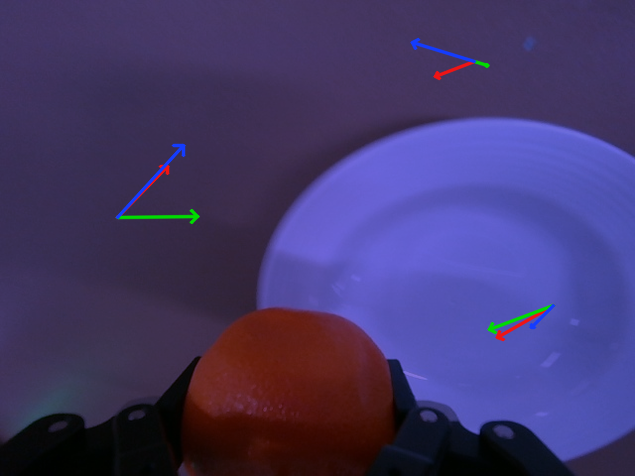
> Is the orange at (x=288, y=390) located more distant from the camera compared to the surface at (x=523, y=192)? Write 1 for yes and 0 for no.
0
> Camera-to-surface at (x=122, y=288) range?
around 10.8 inches
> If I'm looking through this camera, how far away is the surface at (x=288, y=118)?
around 8.1 inches
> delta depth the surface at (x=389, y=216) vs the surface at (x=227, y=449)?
around 3.7 inches
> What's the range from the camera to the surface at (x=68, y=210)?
around 10.0 inches
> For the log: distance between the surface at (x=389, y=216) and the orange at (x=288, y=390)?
around 4.5 inches
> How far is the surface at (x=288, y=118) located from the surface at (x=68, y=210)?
around 6.5 inches
